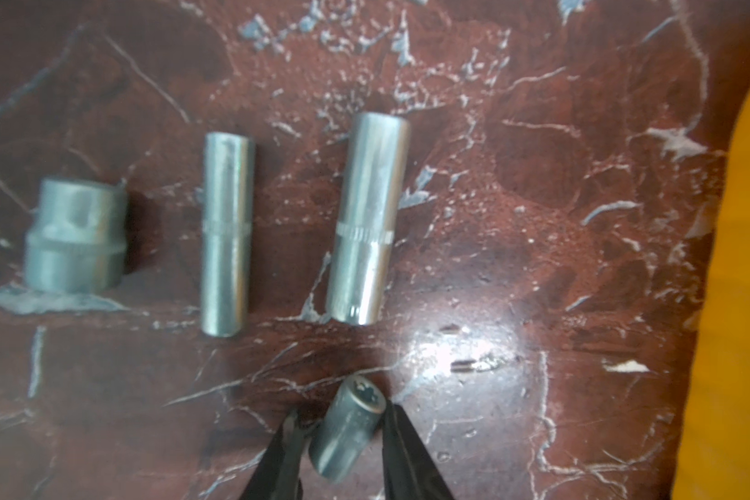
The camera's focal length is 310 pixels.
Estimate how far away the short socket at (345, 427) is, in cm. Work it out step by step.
Actual span ≈ 1.4 cm
Edges: (324, 416), (370, 440)
Span in the image = √((370 − 324)² + (440 − 416)²) = 52 px
Distance = focal length × actual span ÷ span in the image = 310 × 1.4 ÷ 52 = 8.3 cm
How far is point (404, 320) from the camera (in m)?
0.093
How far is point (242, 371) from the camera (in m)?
0.093
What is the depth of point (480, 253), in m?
0.091
